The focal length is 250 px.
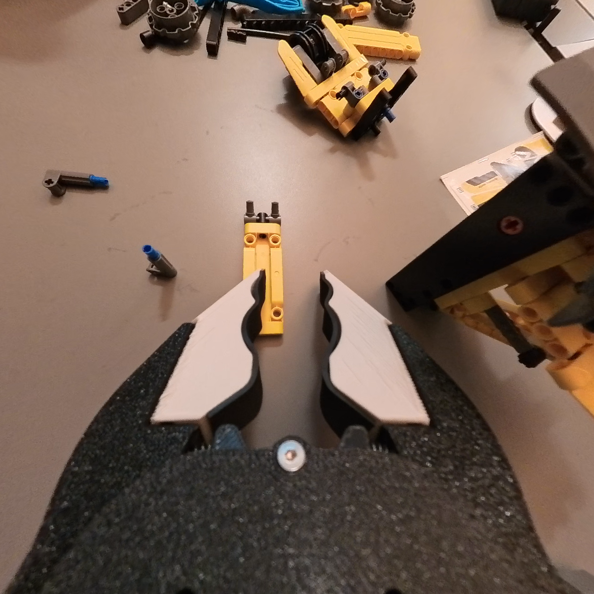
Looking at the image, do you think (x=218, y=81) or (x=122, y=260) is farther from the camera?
(x=218, y=81)

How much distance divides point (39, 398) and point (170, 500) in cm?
13.7

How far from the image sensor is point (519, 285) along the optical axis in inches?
3.83

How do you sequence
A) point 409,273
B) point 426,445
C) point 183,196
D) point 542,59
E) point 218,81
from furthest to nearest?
point 542,59
point 218,81
point 183,196
point 409,273
point 426,445

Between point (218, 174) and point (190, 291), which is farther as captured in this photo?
point (218, 174)

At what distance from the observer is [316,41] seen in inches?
7.47

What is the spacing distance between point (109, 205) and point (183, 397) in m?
0.155

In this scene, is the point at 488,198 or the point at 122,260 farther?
the point at 488,198

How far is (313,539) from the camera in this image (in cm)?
4.1

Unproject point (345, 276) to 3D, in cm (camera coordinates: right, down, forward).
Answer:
(3.3, -1.4, 16.9)

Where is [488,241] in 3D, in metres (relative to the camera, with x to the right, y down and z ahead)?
(0.075, -0.022, 0.098)

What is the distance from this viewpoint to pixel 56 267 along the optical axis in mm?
146

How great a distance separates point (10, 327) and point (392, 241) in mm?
235

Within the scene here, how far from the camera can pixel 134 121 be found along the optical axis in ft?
0.589

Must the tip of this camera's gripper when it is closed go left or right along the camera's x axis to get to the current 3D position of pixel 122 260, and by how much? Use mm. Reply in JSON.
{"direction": "left", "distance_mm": 107}

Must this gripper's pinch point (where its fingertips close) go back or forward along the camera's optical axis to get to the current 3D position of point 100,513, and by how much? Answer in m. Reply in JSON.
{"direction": "back", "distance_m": 0.106}

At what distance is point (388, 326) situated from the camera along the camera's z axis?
93 millimetres

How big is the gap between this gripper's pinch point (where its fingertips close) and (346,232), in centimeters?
5.4

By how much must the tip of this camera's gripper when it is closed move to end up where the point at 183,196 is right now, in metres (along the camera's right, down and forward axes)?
(-0.077, -0.054, 0.016)

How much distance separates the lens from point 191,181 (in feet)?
0.567

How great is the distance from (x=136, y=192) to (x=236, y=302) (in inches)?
4.83

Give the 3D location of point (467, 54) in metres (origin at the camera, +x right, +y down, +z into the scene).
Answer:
(0.172, -0.244, 0.251)

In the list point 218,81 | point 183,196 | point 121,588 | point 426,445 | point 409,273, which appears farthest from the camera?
point 218,81

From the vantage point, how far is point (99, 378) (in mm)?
133

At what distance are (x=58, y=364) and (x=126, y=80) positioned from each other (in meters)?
0.207

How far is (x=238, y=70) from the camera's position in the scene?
0.676 feet
